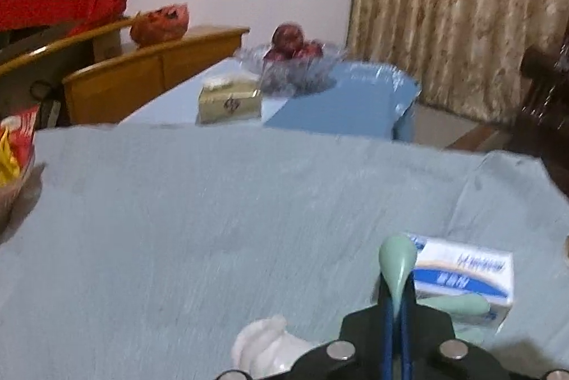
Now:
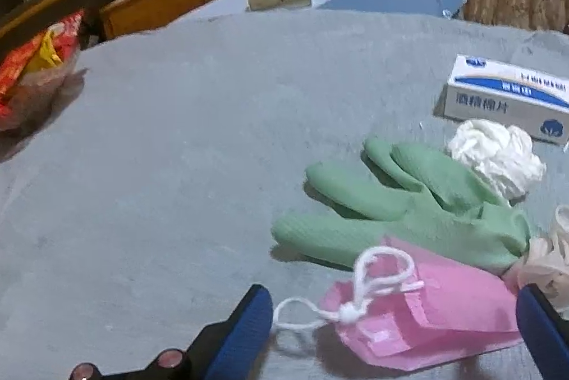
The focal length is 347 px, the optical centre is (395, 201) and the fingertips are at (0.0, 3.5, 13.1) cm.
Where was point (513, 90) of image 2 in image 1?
[449, 283]
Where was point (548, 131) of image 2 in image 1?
[483, 316]
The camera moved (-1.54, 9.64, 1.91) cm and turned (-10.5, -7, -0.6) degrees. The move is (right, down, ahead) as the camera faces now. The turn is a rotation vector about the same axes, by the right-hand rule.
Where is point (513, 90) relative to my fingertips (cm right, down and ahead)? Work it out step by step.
Same point in image 1: (449, 283)
Lens distortion: too large to triangulate
Estimated depth ≈ 24.0 cm
Right of the camera ≈ 8.8 cm
Down from the camera ≈ -8.3 cm
From the fingertips = (right, down, depth) − fingertips = (8.8, -8.3, 24.0) − (0.0, 3.5, 13.1) = (8.8, -11.8, 10.9) cm
Between the fingers? no
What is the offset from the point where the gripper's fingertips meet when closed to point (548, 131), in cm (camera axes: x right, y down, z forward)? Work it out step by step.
Same point in image 1: (483, 316)
Lens distortion: too large to triangulate
Estimated depth ≈ 24.4 cm
Right of the camera ≈ 11.7 cm
Down from the camera ≈ -5.3 cm
From the fingertips = (right, down, depth) − fingertips = (11.7, -5.3, 24.4) − (0.0, 3.5, 13.1) = (11.7, -8.8, 11.3) cm
Between the fingers? no
